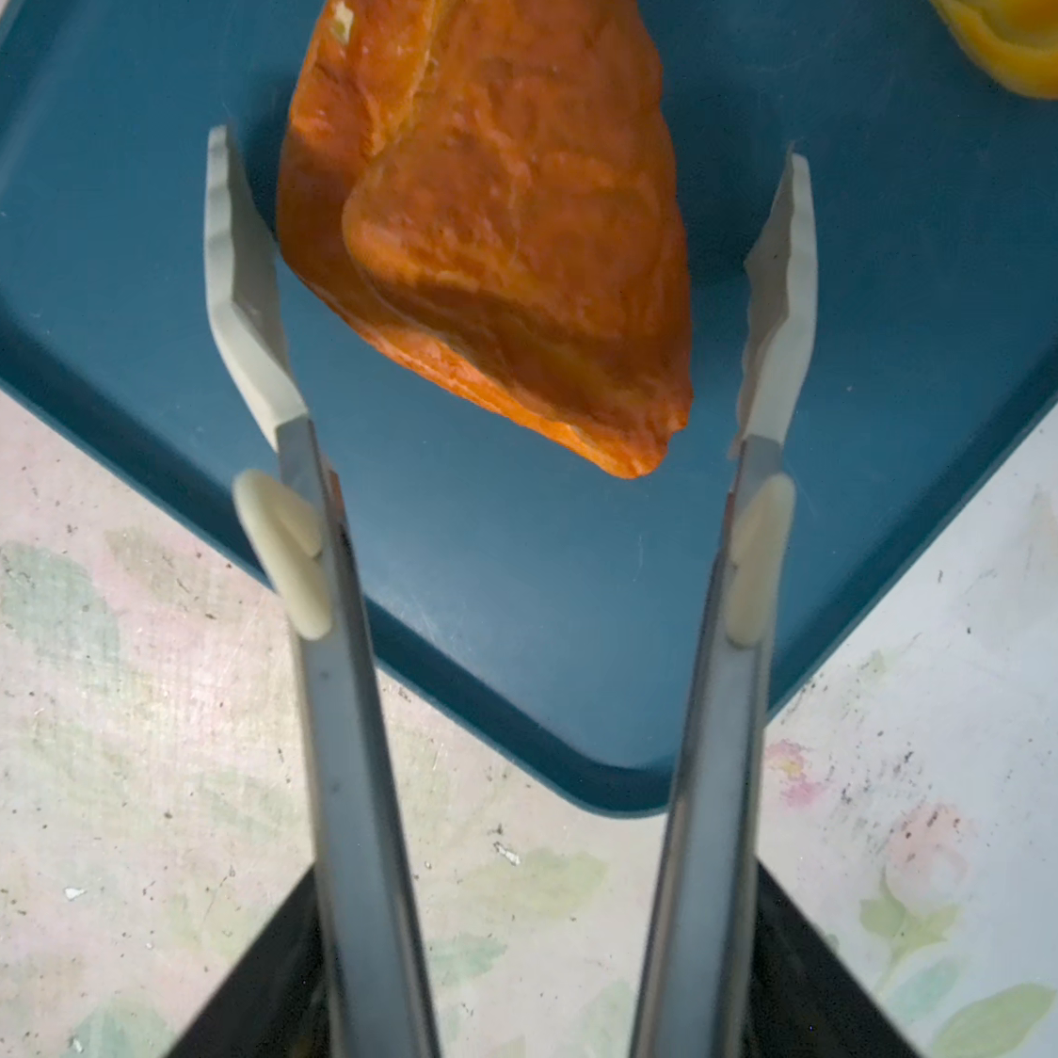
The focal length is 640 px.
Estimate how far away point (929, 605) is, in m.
0.214
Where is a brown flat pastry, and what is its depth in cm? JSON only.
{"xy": [496, 201], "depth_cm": 12.5}
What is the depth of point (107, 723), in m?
0.207
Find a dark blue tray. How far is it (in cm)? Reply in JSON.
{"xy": [96, 270], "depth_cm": 17.4}
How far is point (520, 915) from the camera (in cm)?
23.3
